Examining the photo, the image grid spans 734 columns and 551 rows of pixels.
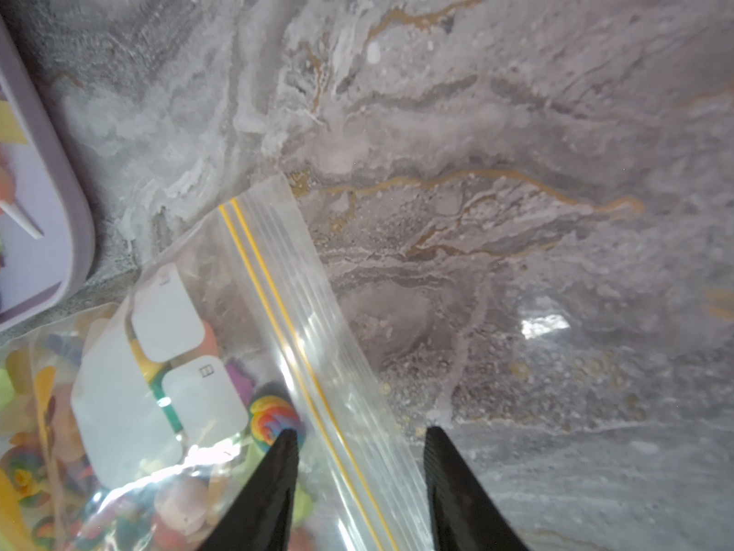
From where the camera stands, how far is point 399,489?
0.410 ft

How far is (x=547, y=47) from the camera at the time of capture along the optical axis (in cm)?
8.1

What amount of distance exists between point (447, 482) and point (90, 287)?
165 mm

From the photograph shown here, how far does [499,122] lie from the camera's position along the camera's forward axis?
87 mm

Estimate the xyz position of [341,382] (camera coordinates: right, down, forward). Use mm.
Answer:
(-10, 38, 119)

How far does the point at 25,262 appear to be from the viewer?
140mm

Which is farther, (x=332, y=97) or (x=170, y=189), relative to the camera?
(x=170, y=189)

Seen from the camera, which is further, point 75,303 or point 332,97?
point 75,303

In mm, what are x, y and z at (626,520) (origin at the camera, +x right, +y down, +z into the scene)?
(86, 75, 106)

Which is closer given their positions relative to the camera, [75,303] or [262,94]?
[262,94]

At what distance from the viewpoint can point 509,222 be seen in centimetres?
9.3

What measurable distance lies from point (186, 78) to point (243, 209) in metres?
0.05

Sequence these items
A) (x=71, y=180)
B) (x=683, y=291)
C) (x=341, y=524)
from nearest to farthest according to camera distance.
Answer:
(x=683, y=291)
(x=71, y=180)
(x=341, y=524)

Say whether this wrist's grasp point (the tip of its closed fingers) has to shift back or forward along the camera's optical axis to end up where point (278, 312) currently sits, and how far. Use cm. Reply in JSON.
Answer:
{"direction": "forward", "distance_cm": 2.2}

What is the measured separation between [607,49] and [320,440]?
0.491 ft

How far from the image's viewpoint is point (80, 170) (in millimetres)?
124

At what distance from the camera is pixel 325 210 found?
105mm

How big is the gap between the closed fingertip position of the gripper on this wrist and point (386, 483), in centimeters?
4.2

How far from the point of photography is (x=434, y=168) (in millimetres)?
94

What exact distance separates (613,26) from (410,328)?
0.304ft

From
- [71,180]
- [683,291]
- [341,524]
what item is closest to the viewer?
[683,291]

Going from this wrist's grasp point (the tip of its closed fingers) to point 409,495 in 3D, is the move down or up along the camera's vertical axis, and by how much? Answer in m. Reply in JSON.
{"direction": "down", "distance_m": 0.032}

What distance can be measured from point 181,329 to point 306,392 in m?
0.05

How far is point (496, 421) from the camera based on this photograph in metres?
0.11

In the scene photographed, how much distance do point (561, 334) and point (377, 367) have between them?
0.198ft

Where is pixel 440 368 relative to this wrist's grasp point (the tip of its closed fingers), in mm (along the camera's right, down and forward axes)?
(28, -19, 13)

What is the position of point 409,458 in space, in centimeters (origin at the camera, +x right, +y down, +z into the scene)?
(1.6, 6.6, 12.0)
